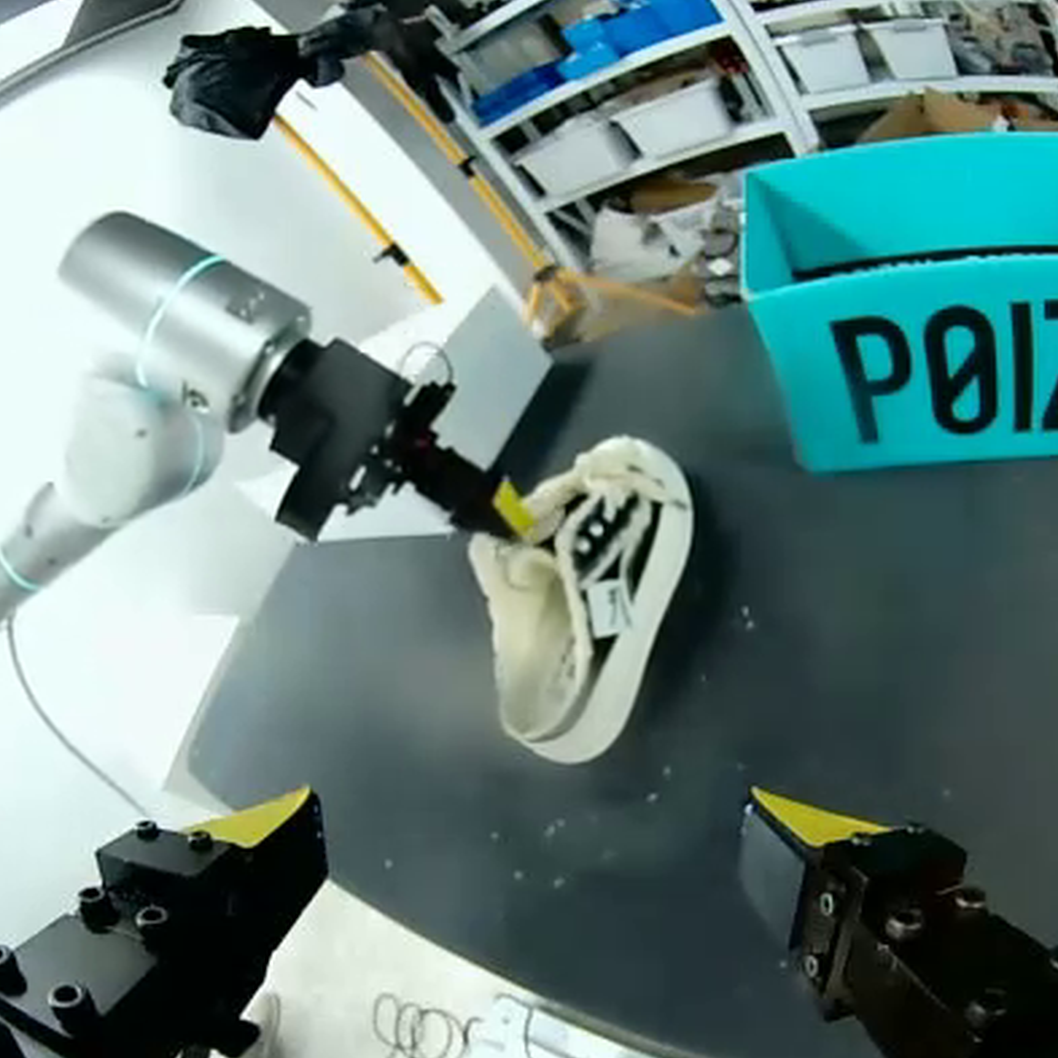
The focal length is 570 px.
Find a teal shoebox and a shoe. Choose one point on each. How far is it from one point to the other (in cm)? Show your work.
Teal shoebox: at (870, 281), depth ≈ 23.8 cm
Shoe: at (577, 596), depth ≈ 34.3 cm
Offset across the image ≈ 23.7 cm
Depth offset = 34.3 − 23.8 = 10.5 cm
Total distance = √(offset across the image² + depth offset²) = √(23.7² + 10.5²) = 25.9 cm
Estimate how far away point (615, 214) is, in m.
2.11
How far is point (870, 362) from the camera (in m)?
0.28
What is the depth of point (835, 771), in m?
0.27
